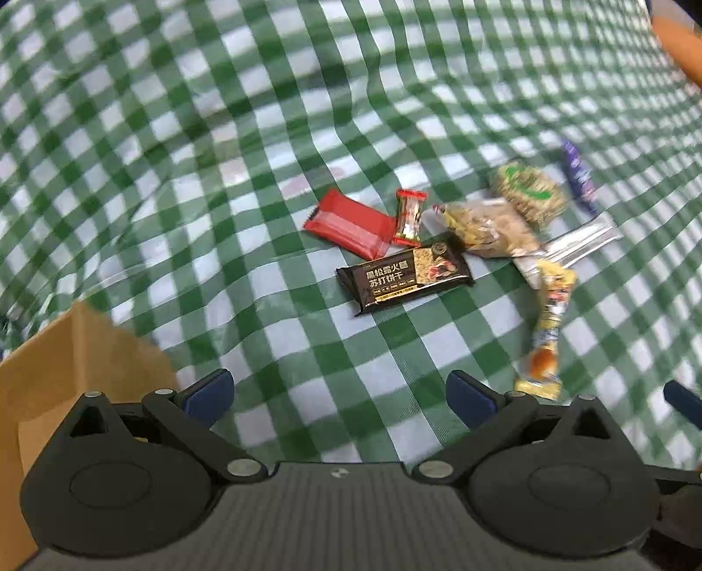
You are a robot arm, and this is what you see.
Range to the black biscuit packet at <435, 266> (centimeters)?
27.9 cm or so.
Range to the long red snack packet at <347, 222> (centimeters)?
31.0 cm or so.
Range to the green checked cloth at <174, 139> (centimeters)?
33.2 cm or so.
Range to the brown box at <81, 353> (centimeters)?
15.7 cm or so.
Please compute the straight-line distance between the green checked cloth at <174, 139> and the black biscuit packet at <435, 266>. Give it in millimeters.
Looks like 337 mm.
